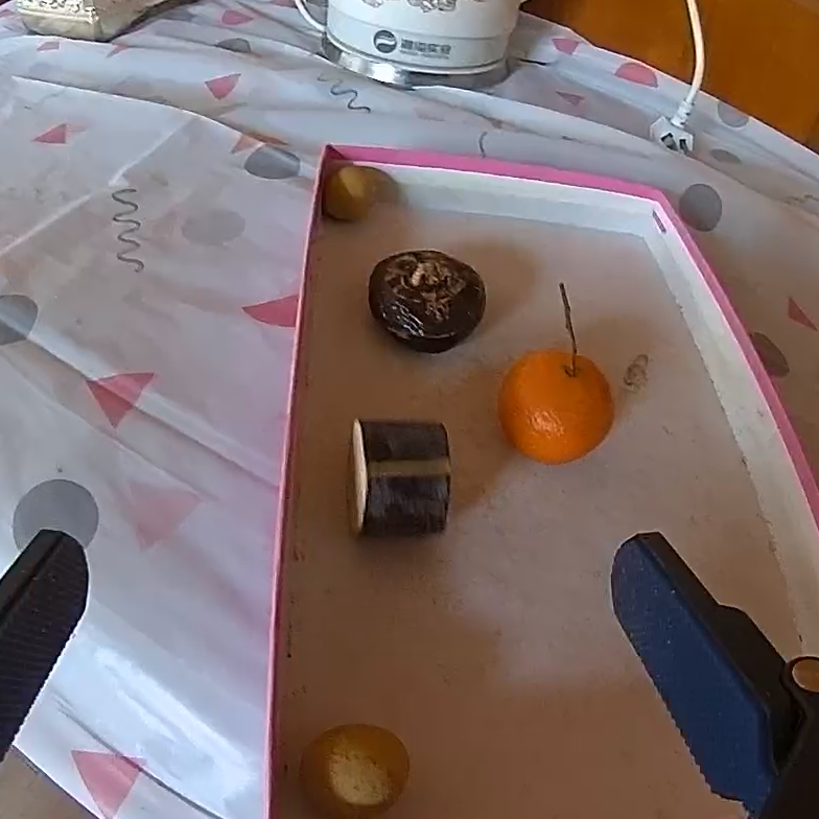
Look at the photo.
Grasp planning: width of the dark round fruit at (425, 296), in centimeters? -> 4.6 centimeters
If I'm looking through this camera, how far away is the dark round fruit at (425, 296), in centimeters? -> 24.5 centimeters
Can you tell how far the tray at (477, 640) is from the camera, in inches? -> 6.9 inches
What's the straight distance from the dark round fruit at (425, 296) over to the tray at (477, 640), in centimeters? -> 12.8 centimeters
